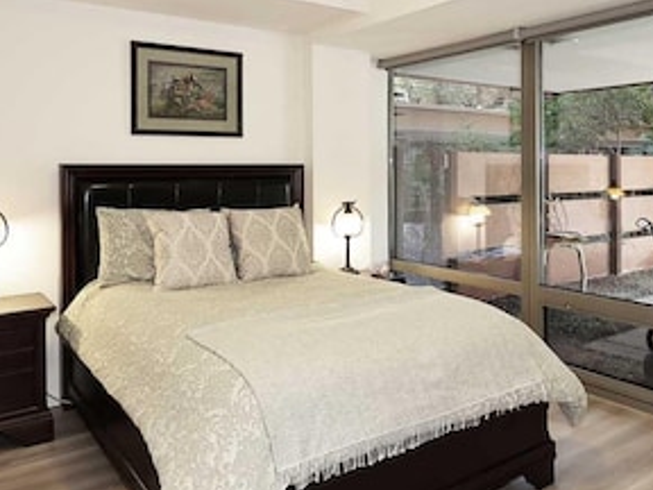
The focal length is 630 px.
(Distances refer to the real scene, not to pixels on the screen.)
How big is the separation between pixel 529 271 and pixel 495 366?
5.59 ft

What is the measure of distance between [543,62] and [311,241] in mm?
1987

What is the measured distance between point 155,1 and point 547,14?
230 cm

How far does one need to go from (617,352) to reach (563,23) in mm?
2002

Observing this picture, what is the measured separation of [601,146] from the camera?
12.4 ft

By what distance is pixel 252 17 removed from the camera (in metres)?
3.93

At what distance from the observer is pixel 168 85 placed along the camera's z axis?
3.97 meters

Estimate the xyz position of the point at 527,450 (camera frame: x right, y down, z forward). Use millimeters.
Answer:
(851, 849, 2800)

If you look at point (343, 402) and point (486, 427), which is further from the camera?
point (486, 427)

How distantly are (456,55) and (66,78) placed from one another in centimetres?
263

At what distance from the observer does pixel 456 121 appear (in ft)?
15.1

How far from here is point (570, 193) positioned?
3.97 m

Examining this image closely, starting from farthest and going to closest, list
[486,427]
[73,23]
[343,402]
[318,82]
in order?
[318,82], [73,23], [486,427], [343,402]

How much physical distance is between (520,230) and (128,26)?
2824 mm

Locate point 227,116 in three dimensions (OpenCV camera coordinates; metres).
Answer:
(-0.67, -0.89, 4.24)

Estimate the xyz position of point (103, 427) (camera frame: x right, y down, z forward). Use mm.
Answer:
(-1048, 835, 3082)

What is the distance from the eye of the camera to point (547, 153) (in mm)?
4000

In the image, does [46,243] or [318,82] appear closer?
[46,243]

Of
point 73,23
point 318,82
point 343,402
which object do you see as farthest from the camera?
point 318,82

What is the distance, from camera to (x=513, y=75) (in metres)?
4.11

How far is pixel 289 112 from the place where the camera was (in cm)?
453

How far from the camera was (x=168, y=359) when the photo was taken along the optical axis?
238 cm

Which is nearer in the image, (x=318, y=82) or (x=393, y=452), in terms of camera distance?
(x=393, y=452)
